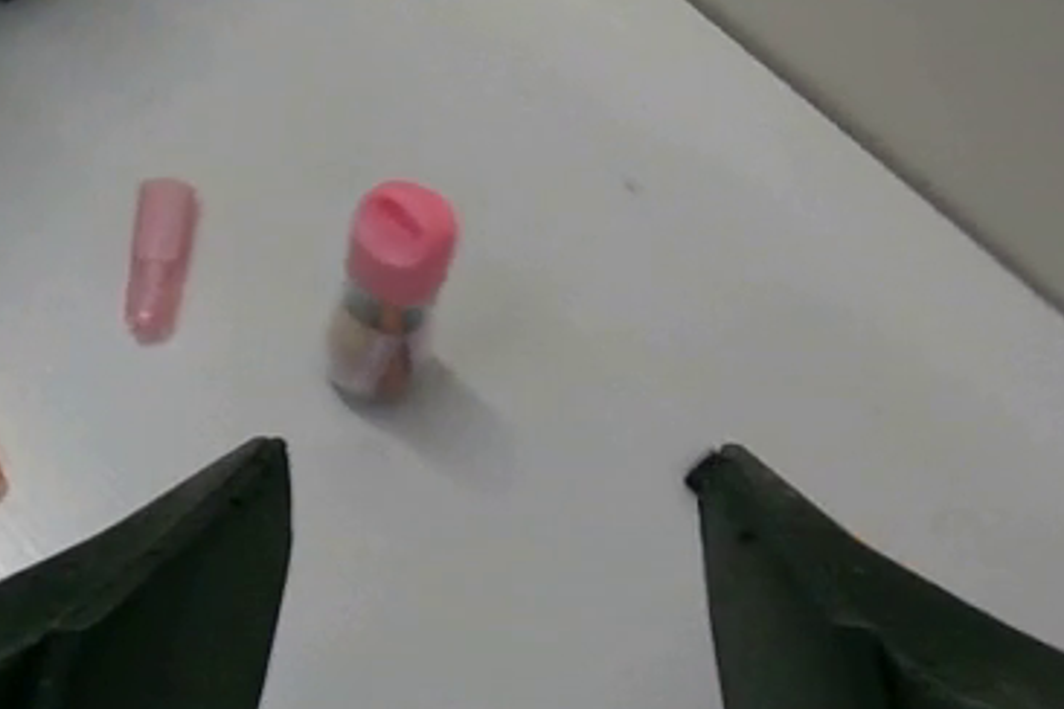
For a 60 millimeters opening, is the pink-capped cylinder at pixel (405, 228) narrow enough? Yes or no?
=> Yes
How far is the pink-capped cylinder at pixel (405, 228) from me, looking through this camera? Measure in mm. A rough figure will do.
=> 444
